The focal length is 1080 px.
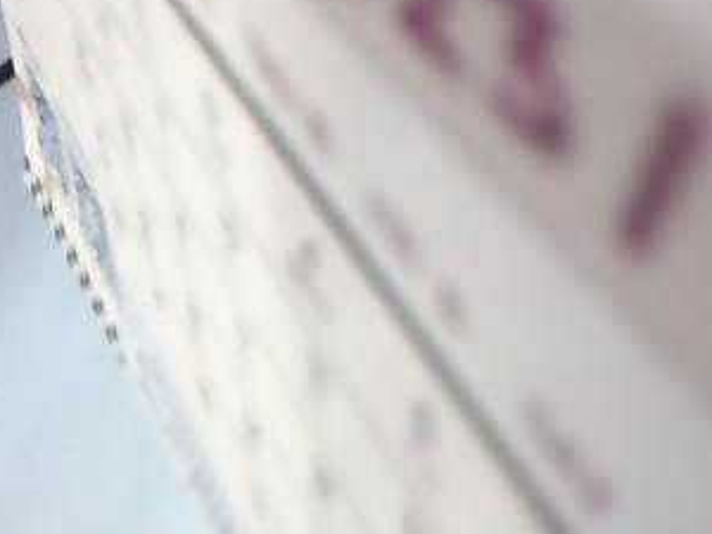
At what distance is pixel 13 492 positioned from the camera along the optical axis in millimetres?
247

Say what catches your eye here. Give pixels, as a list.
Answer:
- page [632,333]

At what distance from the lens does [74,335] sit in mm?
256

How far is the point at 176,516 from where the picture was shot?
209 millimetres

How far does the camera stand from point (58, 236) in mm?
276

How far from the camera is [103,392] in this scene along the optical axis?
0.24 meters

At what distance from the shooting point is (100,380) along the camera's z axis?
242mm

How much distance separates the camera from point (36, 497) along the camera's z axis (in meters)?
0.24
